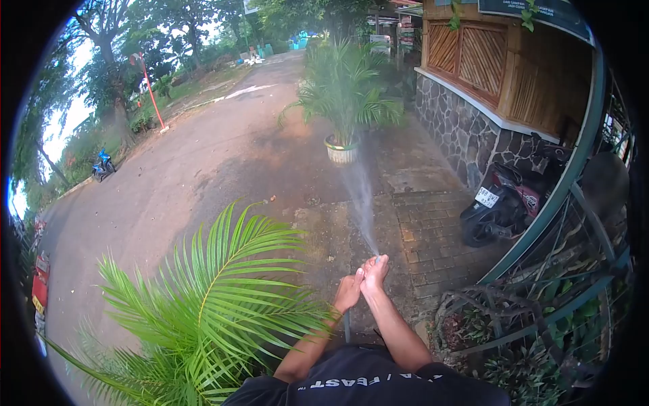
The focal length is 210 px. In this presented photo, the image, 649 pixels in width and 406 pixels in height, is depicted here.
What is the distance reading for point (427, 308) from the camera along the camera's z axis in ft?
4.262

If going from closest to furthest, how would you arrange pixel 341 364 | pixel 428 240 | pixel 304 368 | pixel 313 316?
pixel 341 364 < pixel 304 368 < pixel 313 316 < pixel 428 240

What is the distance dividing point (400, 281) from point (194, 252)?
57.84 inches

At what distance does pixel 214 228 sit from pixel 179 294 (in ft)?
0.676

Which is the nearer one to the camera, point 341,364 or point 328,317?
point 341,364

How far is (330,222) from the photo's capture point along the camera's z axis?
2146mm

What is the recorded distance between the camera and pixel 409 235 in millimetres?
1724

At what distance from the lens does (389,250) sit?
1.692 m

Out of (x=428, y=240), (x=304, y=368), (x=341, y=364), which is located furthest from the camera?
(x=428, y=240)

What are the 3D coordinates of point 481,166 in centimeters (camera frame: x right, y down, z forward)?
(167.7, -45.8, 177.3)

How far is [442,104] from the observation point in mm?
2467

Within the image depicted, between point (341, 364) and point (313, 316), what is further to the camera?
point (313, 316)

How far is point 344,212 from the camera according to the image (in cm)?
216.6

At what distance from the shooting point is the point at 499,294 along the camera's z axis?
673 millimetres

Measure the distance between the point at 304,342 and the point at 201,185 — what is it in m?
3.078

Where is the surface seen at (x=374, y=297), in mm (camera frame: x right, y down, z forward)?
(120, 227, 487)

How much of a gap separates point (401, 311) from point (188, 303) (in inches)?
55.76

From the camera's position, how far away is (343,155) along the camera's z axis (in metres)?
2.563

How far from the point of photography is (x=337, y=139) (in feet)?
8.458

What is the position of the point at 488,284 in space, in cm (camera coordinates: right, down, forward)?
(80.5, 37.8, 75.7)

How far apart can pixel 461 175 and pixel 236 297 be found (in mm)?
2672

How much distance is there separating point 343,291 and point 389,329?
0.575 feet
